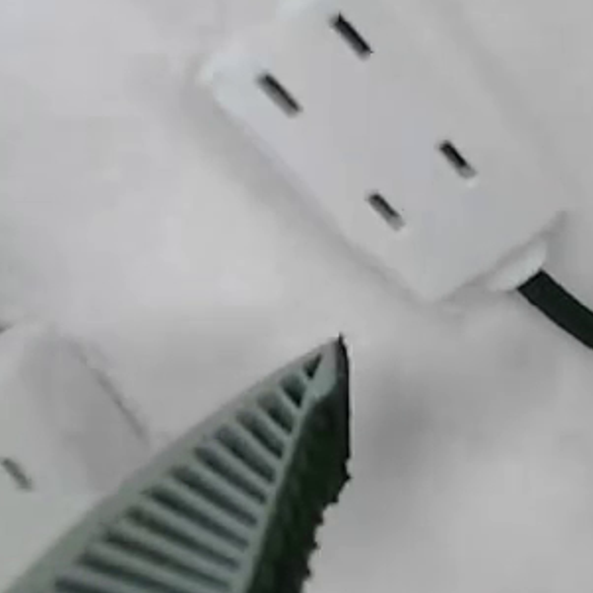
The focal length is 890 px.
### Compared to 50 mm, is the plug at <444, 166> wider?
Nope

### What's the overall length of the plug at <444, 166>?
60 mm

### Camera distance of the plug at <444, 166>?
143 mm

